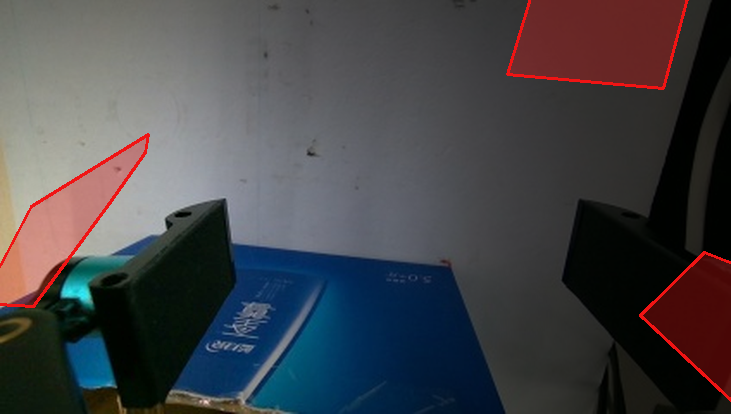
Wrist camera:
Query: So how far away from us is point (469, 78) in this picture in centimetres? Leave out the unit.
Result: 26.2
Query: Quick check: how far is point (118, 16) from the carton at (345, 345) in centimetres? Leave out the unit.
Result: 27.4
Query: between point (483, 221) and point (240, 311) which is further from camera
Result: point (483, 221)
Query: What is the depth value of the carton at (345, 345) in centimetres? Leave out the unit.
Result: 18.5
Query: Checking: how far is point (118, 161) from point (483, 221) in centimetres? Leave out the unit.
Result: 28.8
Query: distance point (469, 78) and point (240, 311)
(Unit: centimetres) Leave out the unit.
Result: 21.3
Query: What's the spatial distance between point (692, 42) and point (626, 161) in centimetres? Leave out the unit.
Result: 8.5
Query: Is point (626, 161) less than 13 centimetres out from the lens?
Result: No
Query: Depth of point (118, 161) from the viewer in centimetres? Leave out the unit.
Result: 29.0
